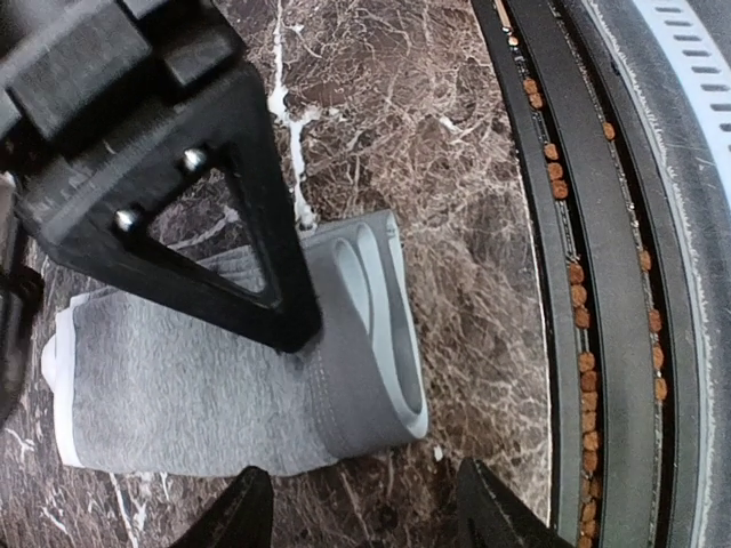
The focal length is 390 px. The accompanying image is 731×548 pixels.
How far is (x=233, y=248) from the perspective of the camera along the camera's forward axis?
17.9 centimetres

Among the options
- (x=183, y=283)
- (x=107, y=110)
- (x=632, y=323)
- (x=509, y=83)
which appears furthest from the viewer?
(x=509, y=83)

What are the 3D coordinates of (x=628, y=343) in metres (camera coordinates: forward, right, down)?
(0.116, 0.098, 0.024)

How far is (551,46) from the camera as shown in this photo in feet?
0.487

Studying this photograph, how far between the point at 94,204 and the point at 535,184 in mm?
146

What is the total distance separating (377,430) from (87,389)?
178mm

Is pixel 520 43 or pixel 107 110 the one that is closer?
pixel 107 110

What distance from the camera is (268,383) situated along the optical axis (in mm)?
151

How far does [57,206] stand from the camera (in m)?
0.067

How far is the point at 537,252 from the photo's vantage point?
5.29 inches

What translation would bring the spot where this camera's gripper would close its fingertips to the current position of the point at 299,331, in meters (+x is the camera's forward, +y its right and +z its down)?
(0.026, -0.020, -0.037)

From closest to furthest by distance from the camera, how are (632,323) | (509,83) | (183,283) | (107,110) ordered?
(107,110) → (183,283) → (632,323) → (509,83)

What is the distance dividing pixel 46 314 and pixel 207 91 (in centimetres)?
26.5

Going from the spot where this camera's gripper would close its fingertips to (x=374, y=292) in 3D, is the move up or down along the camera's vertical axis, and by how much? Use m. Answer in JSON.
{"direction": "up", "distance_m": 0.048}

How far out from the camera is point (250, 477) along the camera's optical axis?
8.1cm

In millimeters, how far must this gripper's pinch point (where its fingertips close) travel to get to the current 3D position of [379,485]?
50

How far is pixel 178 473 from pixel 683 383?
0.221 metres

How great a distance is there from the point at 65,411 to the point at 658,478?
30.9cm

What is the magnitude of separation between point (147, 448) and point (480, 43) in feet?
0.853

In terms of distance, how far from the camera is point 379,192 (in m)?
0.161

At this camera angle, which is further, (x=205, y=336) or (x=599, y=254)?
(x=205, y=336)

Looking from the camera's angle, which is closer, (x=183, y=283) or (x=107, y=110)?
(x=107, y=110)

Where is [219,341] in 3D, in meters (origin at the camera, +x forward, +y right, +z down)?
(0.165, -0.060, 0.029)

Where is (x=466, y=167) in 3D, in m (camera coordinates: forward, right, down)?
(0.150, 0.045, -0.044)

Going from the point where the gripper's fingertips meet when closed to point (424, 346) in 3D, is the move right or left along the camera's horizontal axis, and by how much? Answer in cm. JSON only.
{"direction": "right", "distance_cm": 2.3}

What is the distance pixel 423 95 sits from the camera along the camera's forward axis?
0.540 ft

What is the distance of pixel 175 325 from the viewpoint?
0.174 metres
